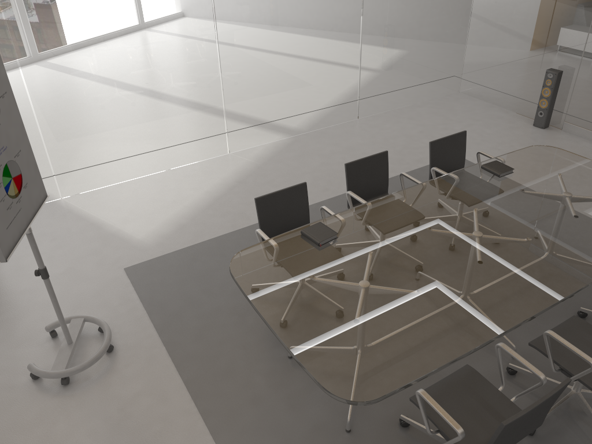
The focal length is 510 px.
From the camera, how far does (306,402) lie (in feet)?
10.1

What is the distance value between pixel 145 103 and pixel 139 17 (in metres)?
0.82

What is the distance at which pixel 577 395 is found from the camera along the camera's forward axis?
2.93m

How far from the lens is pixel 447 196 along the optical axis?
365cm

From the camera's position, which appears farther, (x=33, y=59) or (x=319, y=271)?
(x=33, y=59)

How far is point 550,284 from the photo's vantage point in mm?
2829

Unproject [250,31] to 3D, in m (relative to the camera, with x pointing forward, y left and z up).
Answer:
(5.46, 0.49, 2.03)

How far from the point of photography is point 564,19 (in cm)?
591

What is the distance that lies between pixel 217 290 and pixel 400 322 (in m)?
1.76

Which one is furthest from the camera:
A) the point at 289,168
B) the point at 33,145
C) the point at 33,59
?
the point at 289,168

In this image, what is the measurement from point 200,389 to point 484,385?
166 centimetres

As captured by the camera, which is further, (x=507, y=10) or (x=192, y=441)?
(x=507, y=10)

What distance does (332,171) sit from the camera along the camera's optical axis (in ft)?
18.3

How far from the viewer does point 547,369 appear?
3235mm

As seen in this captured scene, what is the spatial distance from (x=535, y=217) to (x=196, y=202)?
3086 millimetres

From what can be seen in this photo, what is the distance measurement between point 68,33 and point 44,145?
2.20 meters

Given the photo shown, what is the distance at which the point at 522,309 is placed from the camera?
267cm

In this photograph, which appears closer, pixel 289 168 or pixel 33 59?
pixel 33 59

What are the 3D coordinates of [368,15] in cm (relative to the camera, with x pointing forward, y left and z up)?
(614, -87, 248)

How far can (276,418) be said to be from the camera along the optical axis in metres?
2.99

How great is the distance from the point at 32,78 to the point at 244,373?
3299 mm

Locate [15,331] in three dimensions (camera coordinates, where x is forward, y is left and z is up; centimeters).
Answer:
(365, 200, -78)

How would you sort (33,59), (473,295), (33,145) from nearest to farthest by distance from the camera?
(473,295) → (33,59) → (33,145)
